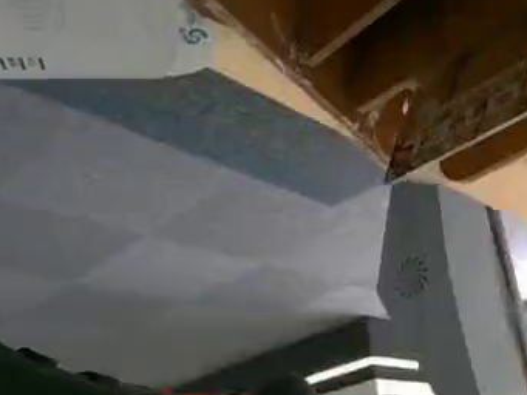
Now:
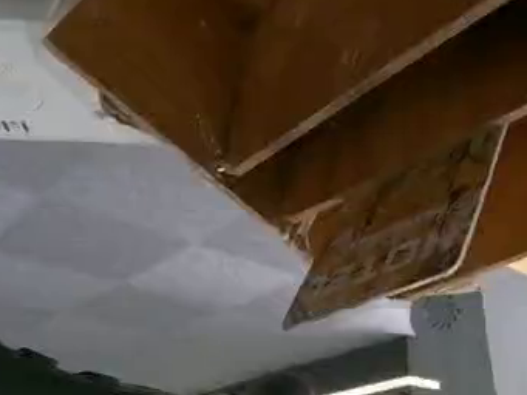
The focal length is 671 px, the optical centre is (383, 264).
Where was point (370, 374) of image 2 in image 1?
[335, 357]
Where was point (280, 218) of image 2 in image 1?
[352, 109]
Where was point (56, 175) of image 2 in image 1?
[0, 171]
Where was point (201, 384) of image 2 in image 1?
[160, 383]
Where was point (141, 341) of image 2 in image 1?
[96, 342]
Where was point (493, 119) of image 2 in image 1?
out of view
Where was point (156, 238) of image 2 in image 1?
[108, 232]
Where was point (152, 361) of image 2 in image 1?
[108, 363]
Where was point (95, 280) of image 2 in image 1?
[45, 280]
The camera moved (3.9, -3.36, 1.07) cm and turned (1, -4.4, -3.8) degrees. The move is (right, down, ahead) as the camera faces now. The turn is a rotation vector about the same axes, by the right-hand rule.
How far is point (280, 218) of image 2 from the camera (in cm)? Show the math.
Same point in image 1: (352, 109)
Lens distortion: small
Without the rotation = (352, 109) rotated by (-1, 4.4, 3.8) degrees = (413, 121)
Parallax in x = 413 − 280 = 133 px
Pixels from centre = 413 − 383 = 30 px
Depth = (focal length × move right − pixels from centre × move ahead) / parallax = (671 × 3.9 − 30 × 1.07) / 133 = (2616.9 − 32.1) / 133 = 2584.8 / 133 = 19.4 cm
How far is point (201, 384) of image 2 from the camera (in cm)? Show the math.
Same point in image 1: (160, 383)
Lens distortion: small
Without the rotation = (160, 383) rotated by (-1, 4.4, 3.8) degrees = (208, 379)
Parallax in x = 208 − 201 = 7 px, too small to triangulate
Estimated depth ≈ 427.0 cm
